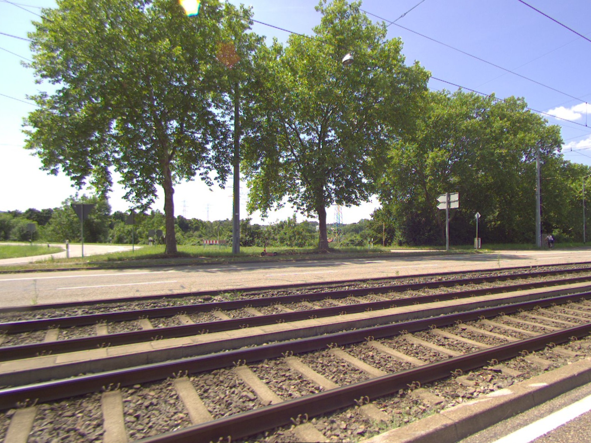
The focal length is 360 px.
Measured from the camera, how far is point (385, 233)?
58.6 meters

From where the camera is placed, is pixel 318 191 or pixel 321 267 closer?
pixel 321 267

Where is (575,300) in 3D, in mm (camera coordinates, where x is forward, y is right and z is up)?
(8371, 6683, -1807)

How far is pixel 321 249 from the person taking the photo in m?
26.6

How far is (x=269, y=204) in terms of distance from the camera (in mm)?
32393

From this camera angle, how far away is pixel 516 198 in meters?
46.8

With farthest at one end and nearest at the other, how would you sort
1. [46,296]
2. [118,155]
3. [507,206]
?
[507,206] > [118,155] > [46,296]

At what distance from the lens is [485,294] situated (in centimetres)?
794

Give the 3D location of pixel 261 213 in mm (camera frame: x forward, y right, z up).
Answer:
(32452, -2950, 652)

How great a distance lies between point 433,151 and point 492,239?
1782 centimetres

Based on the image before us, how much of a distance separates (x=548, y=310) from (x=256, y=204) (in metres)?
23.0

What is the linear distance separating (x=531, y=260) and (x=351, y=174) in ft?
38.8

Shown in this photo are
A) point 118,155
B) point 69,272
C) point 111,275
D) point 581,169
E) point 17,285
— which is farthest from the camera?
point 581,169

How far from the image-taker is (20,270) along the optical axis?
1455cm

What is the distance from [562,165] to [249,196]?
130 ft

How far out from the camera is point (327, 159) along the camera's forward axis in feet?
72.7

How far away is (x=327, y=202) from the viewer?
79.0 ft

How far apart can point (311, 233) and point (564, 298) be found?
4364 cm

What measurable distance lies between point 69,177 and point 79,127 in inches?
95.1

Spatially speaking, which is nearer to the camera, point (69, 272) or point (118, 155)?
point (69, 272)

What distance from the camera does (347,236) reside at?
45735mm

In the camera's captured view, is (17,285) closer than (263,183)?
Yes

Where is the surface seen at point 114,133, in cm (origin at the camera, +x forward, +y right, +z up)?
(2229, -1077, 503)
